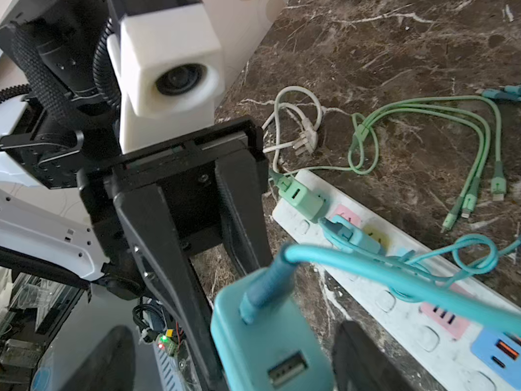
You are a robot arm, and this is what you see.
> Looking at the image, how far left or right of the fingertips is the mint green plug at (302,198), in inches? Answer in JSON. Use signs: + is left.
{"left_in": -3.0}
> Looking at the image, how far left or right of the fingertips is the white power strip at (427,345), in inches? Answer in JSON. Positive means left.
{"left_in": -6.2}
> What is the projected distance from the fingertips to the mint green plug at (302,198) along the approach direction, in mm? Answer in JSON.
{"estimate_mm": 250}
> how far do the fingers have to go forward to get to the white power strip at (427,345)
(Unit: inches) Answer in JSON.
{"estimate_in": 4.5}
